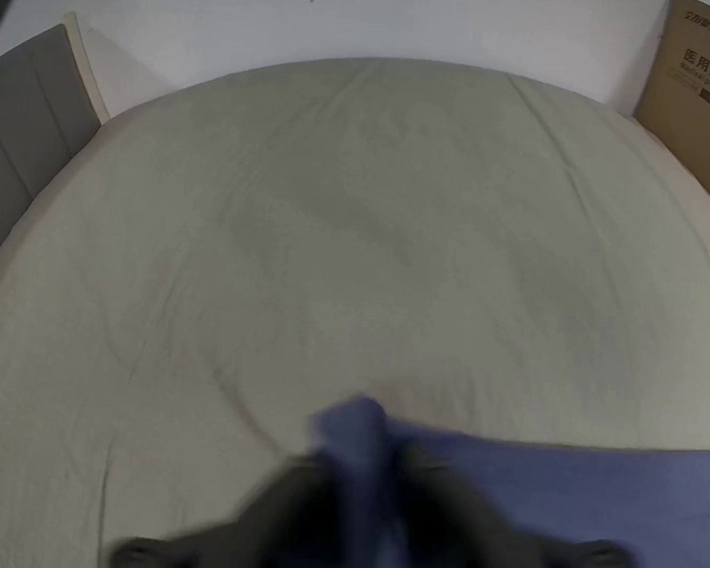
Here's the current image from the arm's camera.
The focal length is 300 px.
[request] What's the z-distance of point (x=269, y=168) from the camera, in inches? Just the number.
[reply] 9.2
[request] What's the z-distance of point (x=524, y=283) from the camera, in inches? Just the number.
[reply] 6.0
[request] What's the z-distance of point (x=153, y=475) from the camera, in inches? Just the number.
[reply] 3.8
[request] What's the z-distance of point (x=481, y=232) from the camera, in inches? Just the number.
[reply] 7.0
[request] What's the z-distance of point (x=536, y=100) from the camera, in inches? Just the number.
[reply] 15.4
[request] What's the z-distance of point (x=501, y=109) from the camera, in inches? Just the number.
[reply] 13.0
